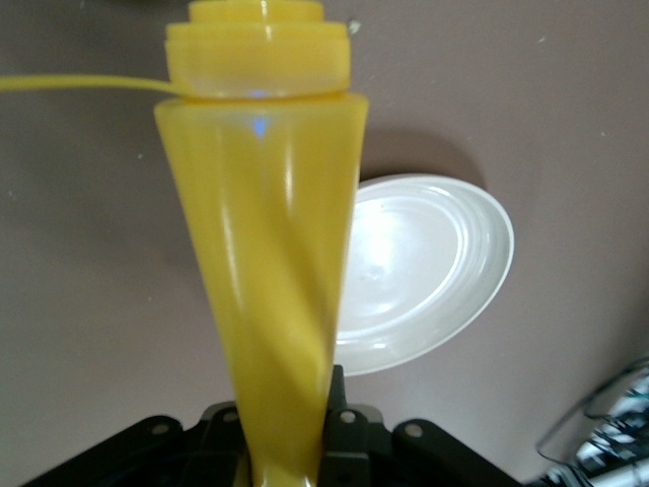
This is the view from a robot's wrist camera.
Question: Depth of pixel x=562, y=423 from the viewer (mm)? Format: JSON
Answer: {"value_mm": 772}

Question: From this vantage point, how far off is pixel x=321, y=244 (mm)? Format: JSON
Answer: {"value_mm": 81}

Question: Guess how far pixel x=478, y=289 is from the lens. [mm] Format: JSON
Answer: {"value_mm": 324}

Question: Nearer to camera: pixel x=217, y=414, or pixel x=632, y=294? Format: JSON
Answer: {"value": "pixel x=217, y=414"}

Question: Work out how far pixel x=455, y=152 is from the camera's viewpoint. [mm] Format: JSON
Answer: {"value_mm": 253}

